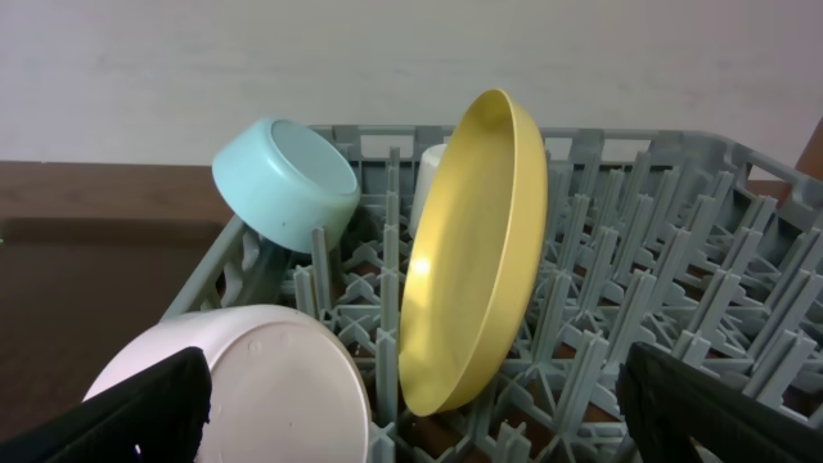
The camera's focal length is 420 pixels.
### The brown tray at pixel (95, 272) sideways from the fingers: how far?
Options: right: 11.6 in | left: 11.6 in
left: 11.6 in

### I'd like the distance from the camera to the brown tray.
Options: 15.3 in | 63.6 in | 7.5 in | 31.2 in
15.3 in

